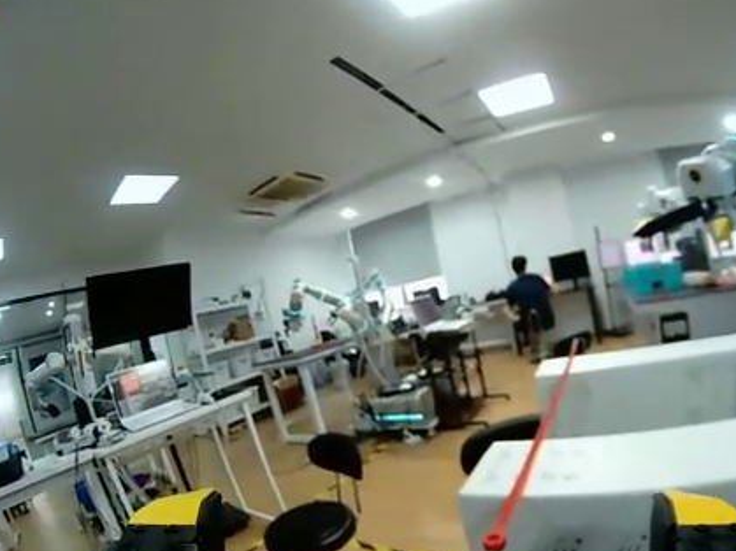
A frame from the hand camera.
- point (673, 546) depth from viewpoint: 4.4 centimetres
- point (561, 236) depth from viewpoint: 477.3 centimetres
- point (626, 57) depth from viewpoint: 215.8 centimetres
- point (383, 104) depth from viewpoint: 294.6 centimetres
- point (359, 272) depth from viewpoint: 324.7 centimetres
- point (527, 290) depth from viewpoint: 368.0 centimetres
